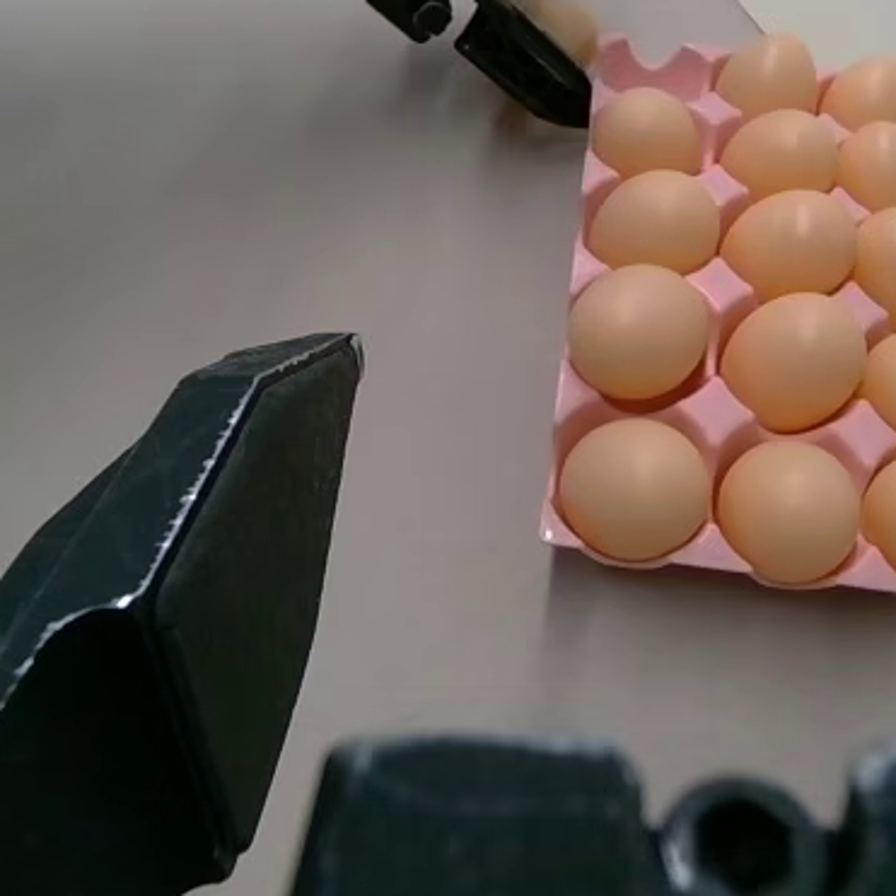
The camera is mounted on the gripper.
**Tell me the width of the pale tan egg seen at <793, 358> in the real world. Answer in a sentence.**
The width of the pale tan egg seen at <793, 358> is 4.3 centimeters.

**What's the as-the-crow-flies distance from the pale tan egg seen at <793, 358> to the pink egg carton seen at <704, 406>? Answer in a sentence.**
The vector from the pale tan egg seen at <793, 358> to the pink egg carton seen at <704, 406> has a length of 3.1 centimeters.

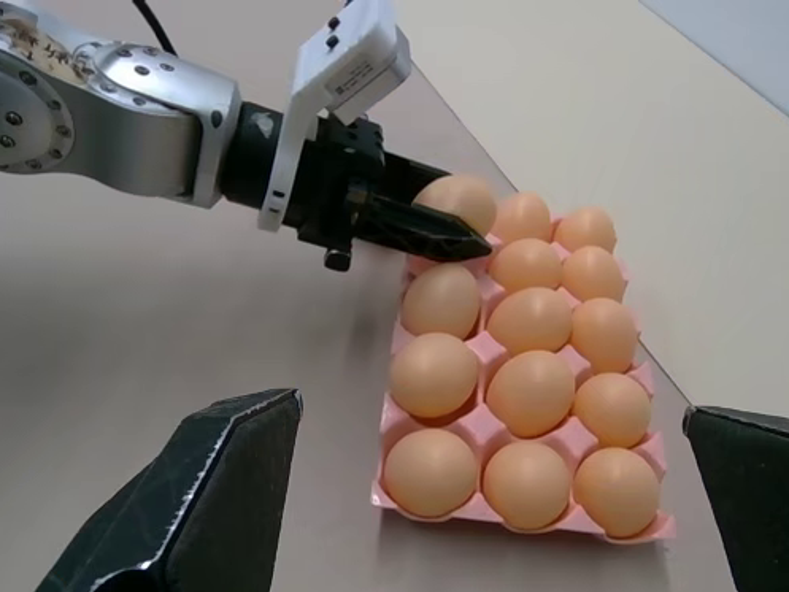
**What's the as-the-crow-flies distance from the pale tan egg seen at <431, 468> to the pink egg carton seen at <472, 421>? Answer in a sentence.**
The vector from the pale tan egg seen at <431, 468> to the pink egg carton seen at <472, 421> has a length of 3.7 centimeters.

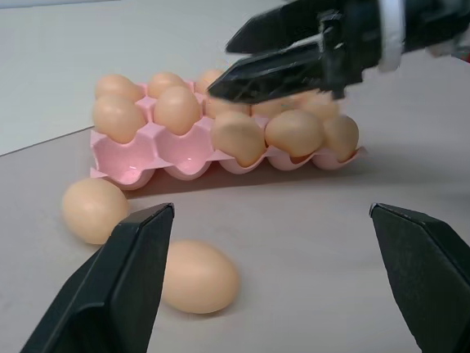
**What's the as-the-crow-flies distance from the pale tan egg seen at <117, 118> to the plain pink egg carton seen at <128, 164>? Answer in a sentence.**
The vector from the pale tan egg seen at <117, 118> to the plain pink egg carton seen at <128, 164> has a length of 3.9 centimeters.

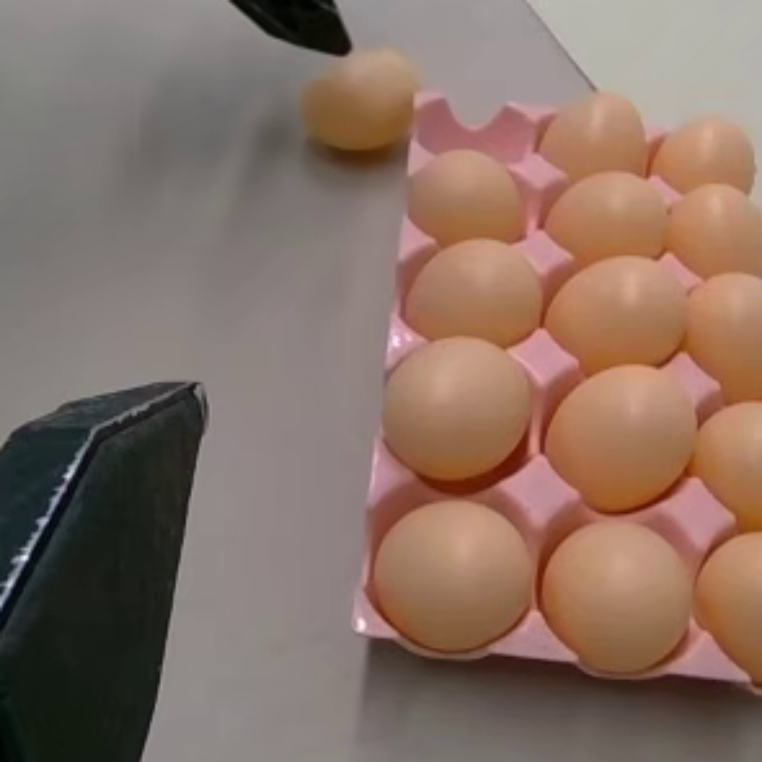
**What's the as-the-crow-flies distance from the egg carton seen at <525, 486> to the pale tan egg seen at <450, 582>? Answer in a sentence.**
The vector from the egg carton seen at <525, 486> to the pale tan egg seen at <450, 582> has a length of 4.0 centimeters.

